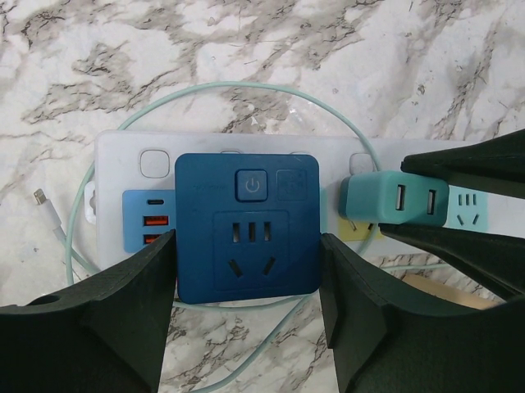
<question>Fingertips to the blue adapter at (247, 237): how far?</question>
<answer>About 2.2 centimeters</answer>
